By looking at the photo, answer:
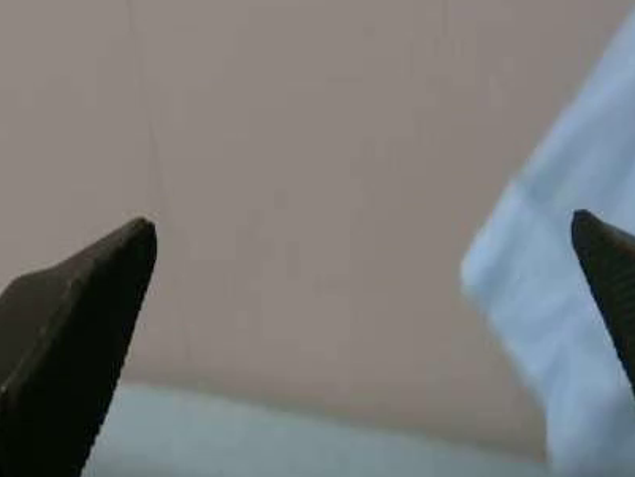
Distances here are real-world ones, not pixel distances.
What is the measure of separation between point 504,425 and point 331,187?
29.3 cm

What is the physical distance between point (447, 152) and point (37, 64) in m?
0.484

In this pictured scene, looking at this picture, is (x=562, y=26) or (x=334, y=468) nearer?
(x=562, y=26)

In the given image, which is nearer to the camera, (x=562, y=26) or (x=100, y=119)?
(x=562, y=26)

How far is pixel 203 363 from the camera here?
704mm

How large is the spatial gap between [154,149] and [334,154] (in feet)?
0.729

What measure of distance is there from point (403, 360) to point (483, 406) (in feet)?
0.332

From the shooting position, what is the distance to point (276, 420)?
69.9cm

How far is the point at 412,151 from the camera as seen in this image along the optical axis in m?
0.529

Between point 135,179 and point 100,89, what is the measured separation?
0.290 ft

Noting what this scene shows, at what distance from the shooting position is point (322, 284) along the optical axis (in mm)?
616

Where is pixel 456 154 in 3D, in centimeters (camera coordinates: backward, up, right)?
(-51.4, 6.4, 14.0)

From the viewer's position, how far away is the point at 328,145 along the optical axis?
55.3 centimetres

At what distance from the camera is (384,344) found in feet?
2.031

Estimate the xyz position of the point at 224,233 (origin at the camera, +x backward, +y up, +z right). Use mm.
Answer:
(-628, 5, -113)

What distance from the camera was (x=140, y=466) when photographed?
684mm

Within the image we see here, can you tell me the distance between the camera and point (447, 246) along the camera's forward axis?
54.9 cm

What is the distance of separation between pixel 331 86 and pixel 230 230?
18.8 cm

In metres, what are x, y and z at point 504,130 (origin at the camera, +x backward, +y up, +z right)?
(-0.491, 0.078, 0.180)

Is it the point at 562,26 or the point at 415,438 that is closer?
the point at 562,26

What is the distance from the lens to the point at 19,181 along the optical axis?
671 millimetres
